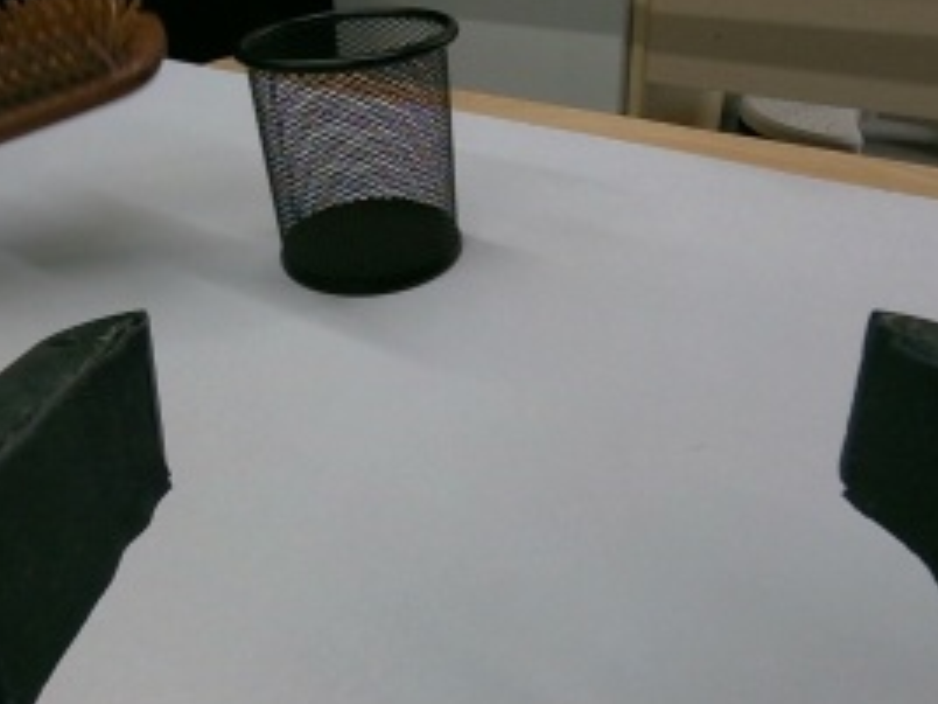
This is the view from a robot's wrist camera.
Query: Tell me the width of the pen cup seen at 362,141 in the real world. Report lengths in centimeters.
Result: ~7.7 centimeters
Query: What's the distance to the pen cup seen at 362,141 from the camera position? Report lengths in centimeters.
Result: ~29.0 centimeters
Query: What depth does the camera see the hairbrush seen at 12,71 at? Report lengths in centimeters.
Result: ~31.5 centimeters
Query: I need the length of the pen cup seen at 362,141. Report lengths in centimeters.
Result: ~12.6 centimeters
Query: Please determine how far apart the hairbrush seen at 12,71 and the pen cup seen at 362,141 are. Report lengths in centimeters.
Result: ~15.4 centimeters
